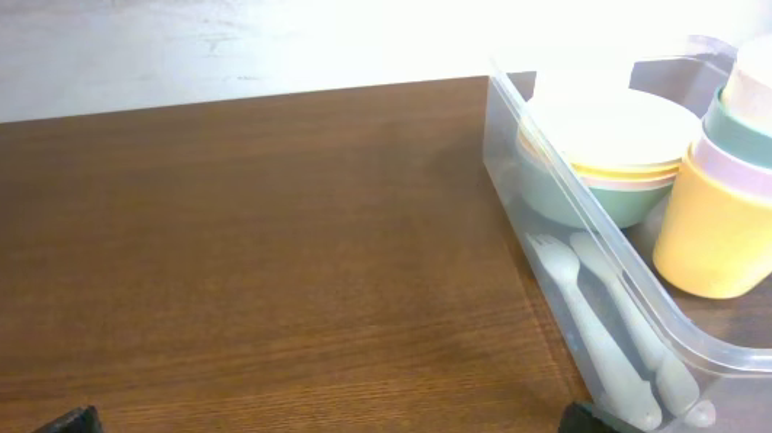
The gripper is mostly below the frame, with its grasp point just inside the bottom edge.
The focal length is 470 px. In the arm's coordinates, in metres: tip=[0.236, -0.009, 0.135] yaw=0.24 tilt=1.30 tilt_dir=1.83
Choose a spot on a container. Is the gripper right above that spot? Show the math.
Container: pixel (737, 363)
Spot straight below the gripper: below the image
Error right in the image ≈ 0.136 m
Error up in the image ≈ 0.050 m
Image right, in the arm's axes = (cos(yaw), sin(yaw)) = (cos(0.24), sin(0.24)) = (0.971, 0.238)
Image up, in the arm's axes = (-sin(yaw), cos(yaw)) = (-0.238, 0.971)
Move = error right × image right + error up × image up = 0.136 × (0.971, 0.238) + 0.050 × (-0.238, 0.971) = (0.120, 0.081) m
New position = tip + move = (0.236, -0.009) + (0.120, 0.081) = (0.356, 0.072) m
Length of the move = √(0.120² + 0.081²) = 0.145 m
Lined up (within 0.02 m)? 0.145 ≥ 0.02, so no
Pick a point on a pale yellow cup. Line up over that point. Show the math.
Pale yellow cup: pixel (729, 240)
Spot straight below the gripper: below the image
Error right in the image ≈ 0.215 m
Error up in the image ≈ 0.158 m
Image right, in the arm's axes = (cos(yaw), sin(yaw)) = (cos(0.24), sin(0.24)) = (0.971, 0.238)
Image up, in the arm's axes = (-sin(yaw), cos(yaw)) = (-0.238, 0.971)
Move = error right × image right + error up × image up = 0.215 × (0.971, 0.238) + 0.158 × (-0.238, 0.971) = (0.171, 0.205) m
New position = tip + move = (0.236, -0.009) + (0.171, 0.205) = (0.407, 0.196) m
Length of the move = √(0.171² + 0.205²) = 0.267 m
Lined up before moving (within 0.02 m)? 0.267 ≥ 0.02, so no
